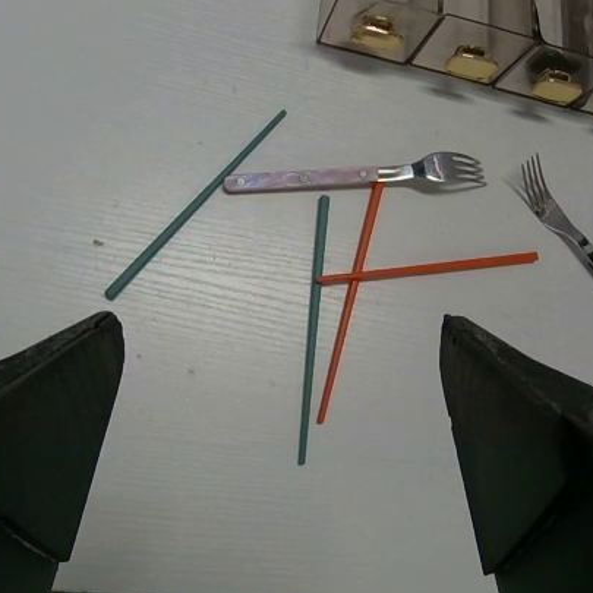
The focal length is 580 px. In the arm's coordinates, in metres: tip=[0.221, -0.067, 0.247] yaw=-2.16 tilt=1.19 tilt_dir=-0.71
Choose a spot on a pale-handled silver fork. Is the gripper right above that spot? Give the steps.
Pale-handled silver fork: at (442, 169)
Going straight down, the gripper lands at: (186, 391)
Gap right in the image ≈ 0.182 m
Gap up in the image ≈ 0.171 m
Image right, in the arm's axes = (cos(yaw), sin(yaw)) = (cos(-2.16), sin(-2.16)) = (-0.556, -0.831)
Image up, in the arm's axes = (-sin(yaw), cos(yaw)) = (0.831, -0.556)
Move = gap right × image right + gap up × image up = 0.182 × (-0.556, -0.831) + 0.171 × (0.831, -0.556) = (0.041, -0.246) m
Target = tip + move = (0.221, -0.067) + (0.041, -0.246) = (0.262, -0.313) m
Length of the move = √(0.041² + (-0.246)²) = 0.249 m
Lined up (within 0.02 m)? 0.249 ≥ 0.02, so no
